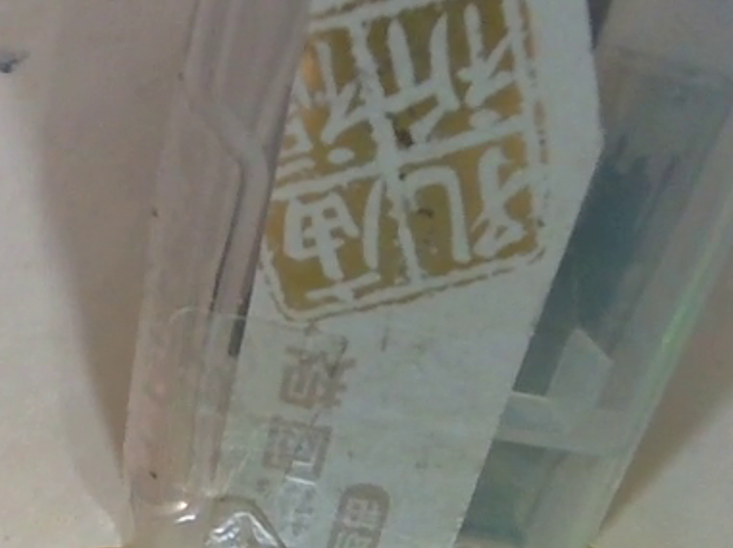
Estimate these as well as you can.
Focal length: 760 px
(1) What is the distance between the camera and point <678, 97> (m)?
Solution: 0.064m
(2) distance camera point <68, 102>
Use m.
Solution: 0.074m
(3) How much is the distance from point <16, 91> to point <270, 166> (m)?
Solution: 0.030m
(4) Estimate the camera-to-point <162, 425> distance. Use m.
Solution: 0.072m
